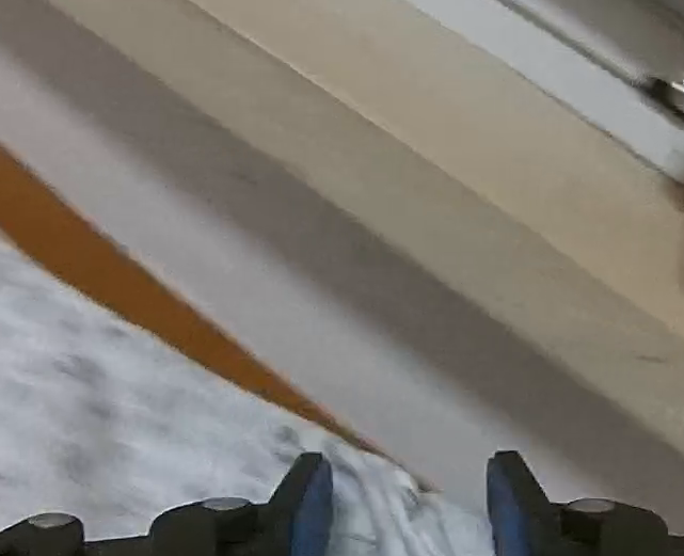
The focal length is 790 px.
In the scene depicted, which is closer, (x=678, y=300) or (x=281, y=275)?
(x=678, y=300)

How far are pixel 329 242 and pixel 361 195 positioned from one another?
56mm

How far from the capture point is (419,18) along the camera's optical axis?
0.301 metres

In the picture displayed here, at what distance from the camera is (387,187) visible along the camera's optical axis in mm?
213

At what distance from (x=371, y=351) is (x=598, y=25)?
152 millimetres

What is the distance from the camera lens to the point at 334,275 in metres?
0.274

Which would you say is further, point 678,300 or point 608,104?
point 608,104

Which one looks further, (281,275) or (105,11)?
(281,275)

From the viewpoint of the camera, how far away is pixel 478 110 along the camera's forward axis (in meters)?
0.251

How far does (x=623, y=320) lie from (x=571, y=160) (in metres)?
0.072

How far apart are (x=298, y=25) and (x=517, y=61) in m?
0.105

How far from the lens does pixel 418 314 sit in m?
0.265

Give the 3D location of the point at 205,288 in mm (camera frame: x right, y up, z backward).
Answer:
(-51, -4, -298)

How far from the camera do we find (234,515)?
10.1 centimetres

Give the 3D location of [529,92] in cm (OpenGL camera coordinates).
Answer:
(7.0, 7.0, -29.1)

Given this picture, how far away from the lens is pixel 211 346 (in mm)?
287

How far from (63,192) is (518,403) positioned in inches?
7.71

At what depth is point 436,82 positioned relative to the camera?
0.251 meters

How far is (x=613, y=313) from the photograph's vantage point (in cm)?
20.1

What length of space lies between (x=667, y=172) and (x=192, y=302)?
185 mm

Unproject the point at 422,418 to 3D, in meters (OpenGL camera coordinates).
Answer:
(0.027, -0.049, -0.275)
